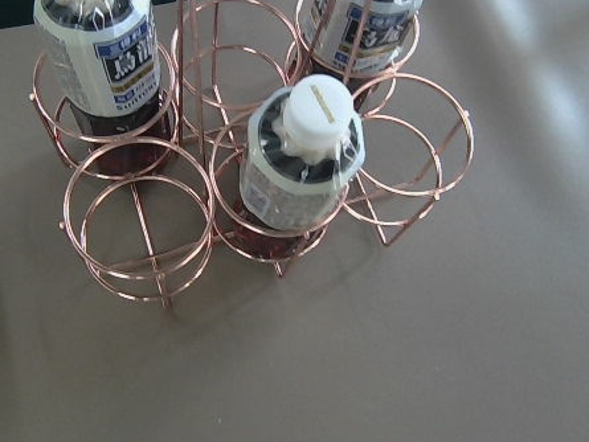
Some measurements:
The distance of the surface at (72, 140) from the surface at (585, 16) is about 49.0 centimetres.
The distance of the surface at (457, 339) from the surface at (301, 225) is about 18.3 centimetres.
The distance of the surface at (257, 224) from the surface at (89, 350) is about 15.7 centimetres.
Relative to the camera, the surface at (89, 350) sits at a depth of 43.0 centimetres.
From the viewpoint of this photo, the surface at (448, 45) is 56.2 centimetres away.
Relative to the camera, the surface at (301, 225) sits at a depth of 36.5 centimetres.
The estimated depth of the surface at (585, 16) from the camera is 59.8 centimetres.
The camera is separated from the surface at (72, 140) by 47.5 centimetres.
